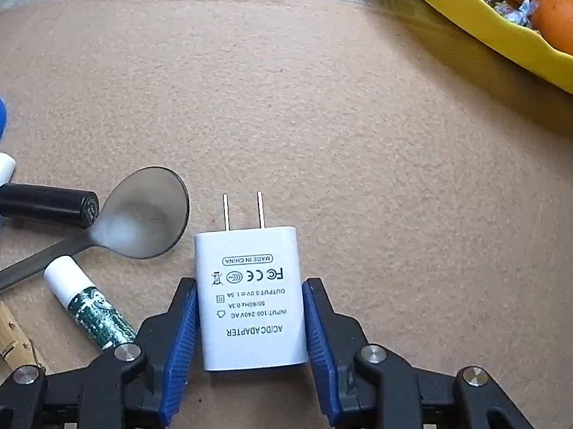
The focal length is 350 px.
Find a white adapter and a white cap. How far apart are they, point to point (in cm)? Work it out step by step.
White adapter: at (246, 270), depth ~ 11.1 cm
White cap: at (66, 278), depth ~ 11.6 cm
Gap across the image ~ 6.9 cm
Depth gap = 11.6 - 11.1 = 0.5 cm
Straight-line distance = sqrt(gap across the image**2 + depth gap**2) = sqrt(6.9**2 + 0.5**2) = 6.9 cm
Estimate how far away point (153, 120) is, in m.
0.159
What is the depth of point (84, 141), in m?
0.156
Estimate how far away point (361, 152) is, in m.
0.151
